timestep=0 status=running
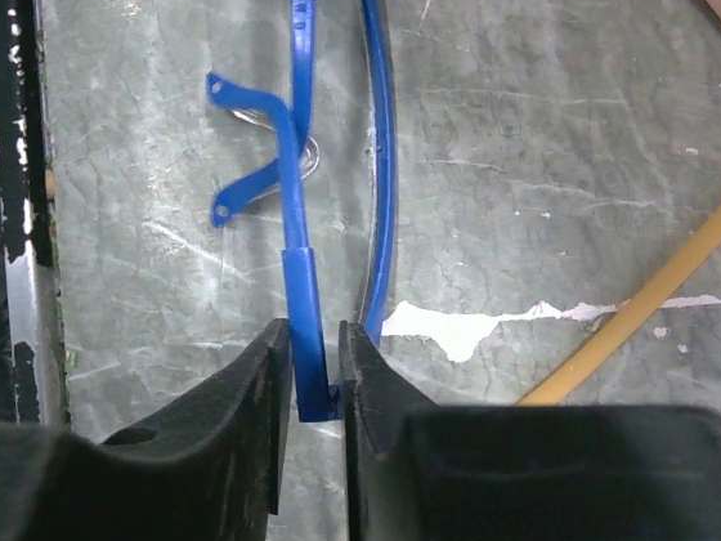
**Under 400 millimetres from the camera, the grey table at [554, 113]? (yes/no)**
yes

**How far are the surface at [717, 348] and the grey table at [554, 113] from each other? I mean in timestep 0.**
92 millimetres

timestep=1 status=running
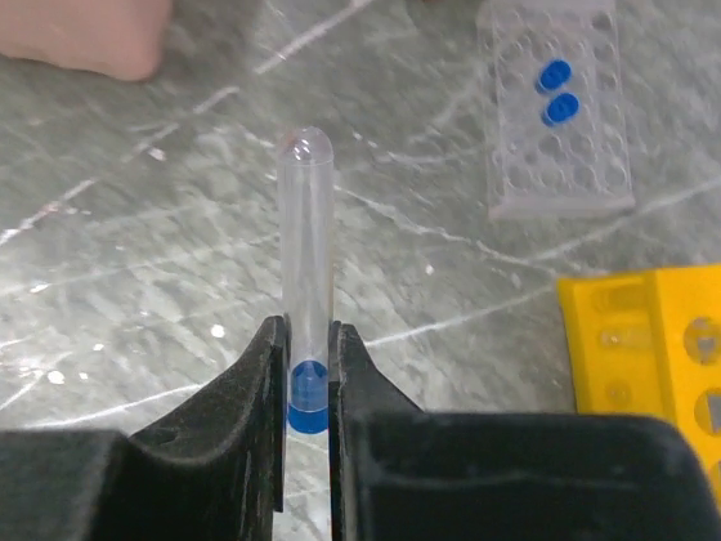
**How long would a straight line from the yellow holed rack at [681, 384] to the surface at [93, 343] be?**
304 millimetres

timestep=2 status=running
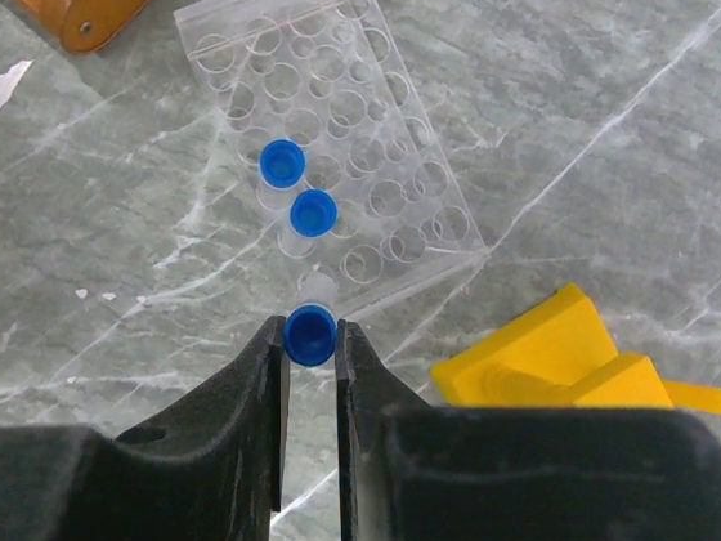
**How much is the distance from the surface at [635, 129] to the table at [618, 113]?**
11 millimetres

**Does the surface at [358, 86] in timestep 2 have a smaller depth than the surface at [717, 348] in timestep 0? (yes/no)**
no

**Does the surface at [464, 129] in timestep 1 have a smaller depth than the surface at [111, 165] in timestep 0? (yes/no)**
no

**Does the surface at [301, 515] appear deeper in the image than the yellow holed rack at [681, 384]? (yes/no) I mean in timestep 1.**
yes

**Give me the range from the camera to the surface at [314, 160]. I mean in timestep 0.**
181 millimetres

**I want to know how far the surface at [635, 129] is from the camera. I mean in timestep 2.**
273 millimetres

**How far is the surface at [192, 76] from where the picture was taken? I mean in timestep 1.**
337 millimetres

